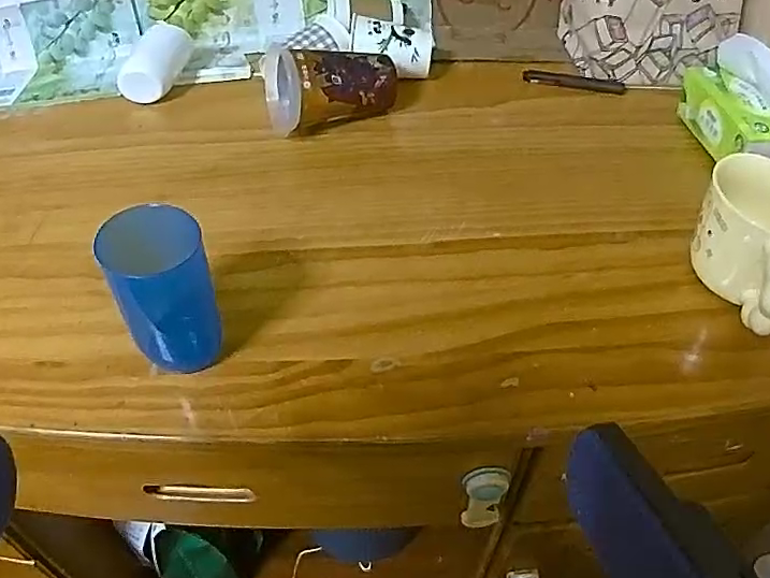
how wide is the blue plastic cup seen at (149, 249), more than 30 mm?
Answer: yes
What's the real length of the blue plastic cup seen at (149, 249), longest dimension? Report lengths in mm. Answer in a sentence.
Answer: The estimate for the length of the blue plastic cup seen at (149, 249) is 112 mm.
Who's farther from the camera here, the cream mug or the green tissue box? Answer in a sentence.
Answer: When the cream mug and the green tissue box are compared by camera distance, the farther is the green tissue box.
